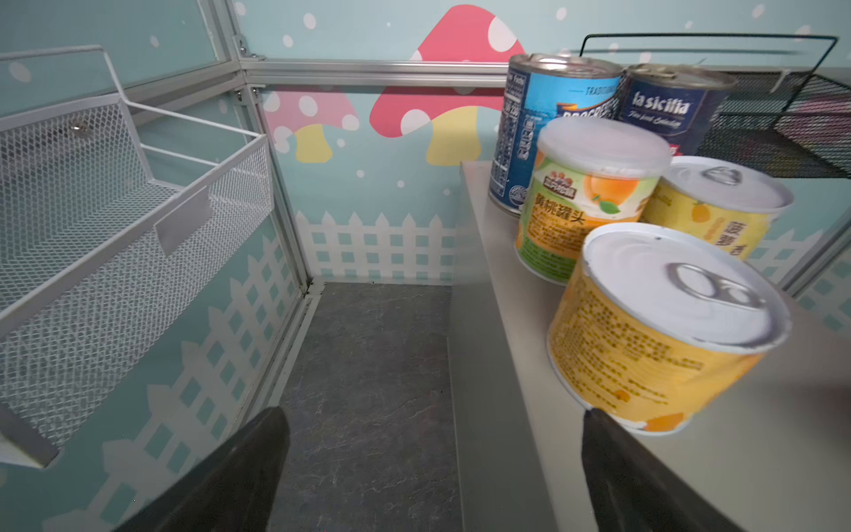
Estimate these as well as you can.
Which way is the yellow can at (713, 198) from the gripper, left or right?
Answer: Right, I think.
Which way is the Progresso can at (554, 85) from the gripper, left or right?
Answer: Right, I think.
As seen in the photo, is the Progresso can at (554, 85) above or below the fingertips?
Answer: The Progresso can at (554, 85) appears above the fingertips in the photo.
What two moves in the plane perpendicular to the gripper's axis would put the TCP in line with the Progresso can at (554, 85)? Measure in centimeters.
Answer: Go 9.0 centimeters to the right and 9.4 centimeters up.
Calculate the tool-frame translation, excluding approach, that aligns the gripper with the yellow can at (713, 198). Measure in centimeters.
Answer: The sideways and vertical offset from the gripper's axis to the yellow can at (713, 198) is 17.8 centimeters to the right and 3.5 centimeters up.
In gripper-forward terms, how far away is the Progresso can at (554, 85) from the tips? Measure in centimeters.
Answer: Something like 17.6 centimeters.
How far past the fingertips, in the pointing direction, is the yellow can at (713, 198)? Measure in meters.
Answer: That'd be 0.117 meters.
